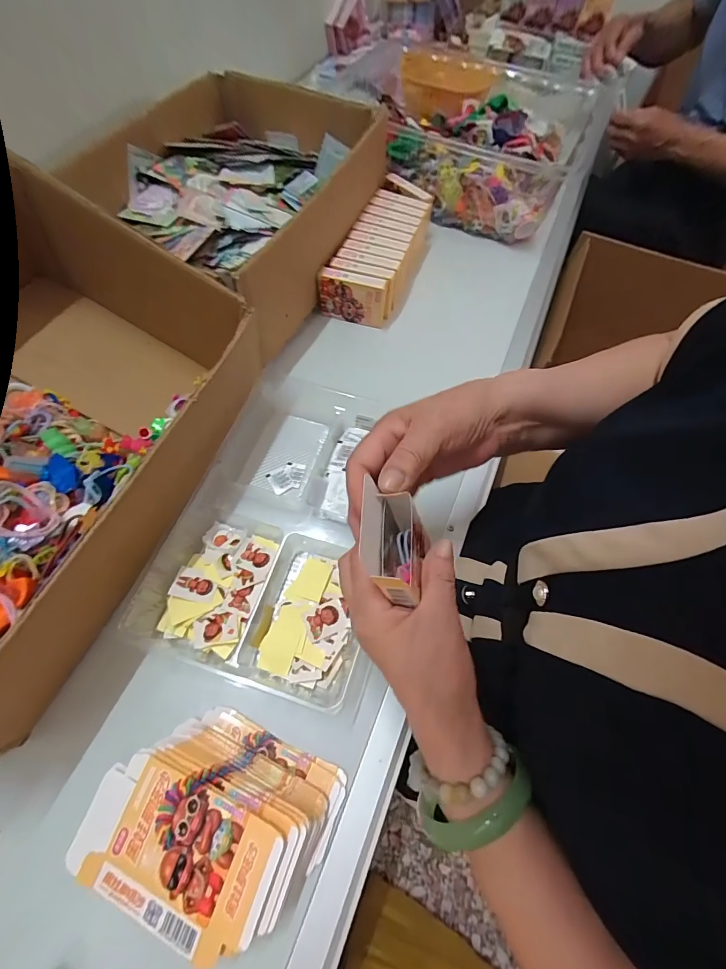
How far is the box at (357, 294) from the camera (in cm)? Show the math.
Opposite edges: (317, 289), (388, 306)
Actual size ≈ 10.4 cm
Size in the image = √((388 - 317)² + (306 - 289)²) = 73 px
Focal length ≈ 380 px
Depth = focal length · actual size / size in the image = 380 · 10.4 / 73 = 54.1 cm
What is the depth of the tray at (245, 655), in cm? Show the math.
Opposite edges: (138, 582), (358, 655)
Actual size ≈ 21.9 cm
Size in the image = √((358 - 138)² + (655 - 582)²) = 232 px
Depth = focal length · actual size / size in the image = 380 · 21.9 / 232 = 35.9 cm
